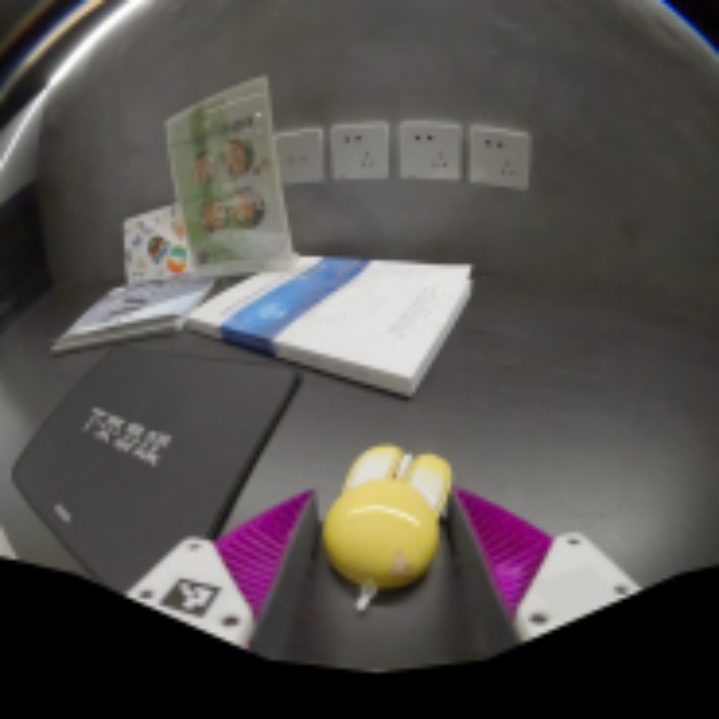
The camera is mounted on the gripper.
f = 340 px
Range to the point at <398, 565>? Round it.
13 cm
Distance, the point at <398, 565> to the point at <448, 180>? Round it.
48 cm
At what distance from the camera does the point at <246, 503> appear? Round it.
20 cm
Report the depth difference of the point at <312, 180> with respect to the point at <542, 398>. Round it.
21 cm
How far does the camera sit from the point at <600, 118>? Round it.
29 cm
Depth of the point at <448, 180> from the viewer? Round it.
43 cm
What depth would a depth sensor at the camera report for the point at <235, 126>? Round it.
38 cm
How far off is the point at <312, 180> from the point at <600, 118>? Round it.
47 cm
